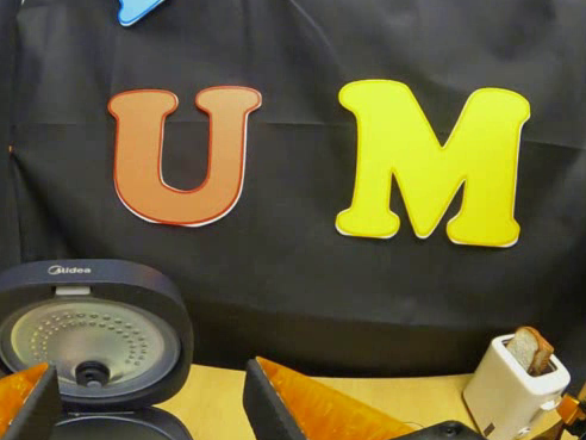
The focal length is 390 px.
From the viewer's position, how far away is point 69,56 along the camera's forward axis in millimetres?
675

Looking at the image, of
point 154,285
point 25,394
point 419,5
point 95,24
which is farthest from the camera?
point 95,24

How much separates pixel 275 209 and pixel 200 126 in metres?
0.219

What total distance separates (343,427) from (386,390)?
0.679m

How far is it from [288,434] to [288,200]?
0.555m

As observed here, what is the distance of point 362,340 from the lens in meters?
0.677

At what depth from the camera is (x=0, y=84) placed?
639 millimetres

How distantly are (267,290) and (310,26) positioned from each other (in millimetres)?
523

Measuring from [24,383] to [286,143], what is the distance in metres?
0.579

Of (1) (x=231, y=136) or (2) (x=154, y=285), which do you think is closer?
(2) (x=154, y=285)

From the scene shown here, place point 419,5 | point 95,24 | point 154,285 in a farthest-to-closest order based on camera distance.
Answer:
point 95,24 → point 419,5 → point 154,285

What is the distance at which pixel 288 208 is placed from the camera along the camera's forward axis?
64.1cm

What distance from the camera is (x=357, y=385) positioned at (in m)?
0.688

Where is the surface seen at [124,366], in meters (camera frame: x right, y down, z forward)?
(-0.169, 0.184, 0.350)

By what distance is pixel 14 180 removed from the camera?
2.320 ft

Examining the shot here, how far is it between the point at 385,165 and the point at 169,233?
1.344 feet

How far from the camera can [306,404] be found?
114mm

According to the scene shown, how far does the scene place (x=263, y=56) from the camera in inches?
24.18

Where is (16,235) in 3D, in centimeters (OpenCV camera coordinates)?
(-65.2, 4.8, 72.3)

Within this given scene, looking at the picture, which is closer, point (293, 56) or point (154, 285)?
point (154, 285)

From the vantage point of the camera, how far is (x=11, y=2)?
0.611 metres

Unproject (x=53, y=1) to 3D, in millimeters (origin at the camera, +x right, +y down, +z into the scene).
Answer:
(-544, -645, 659)
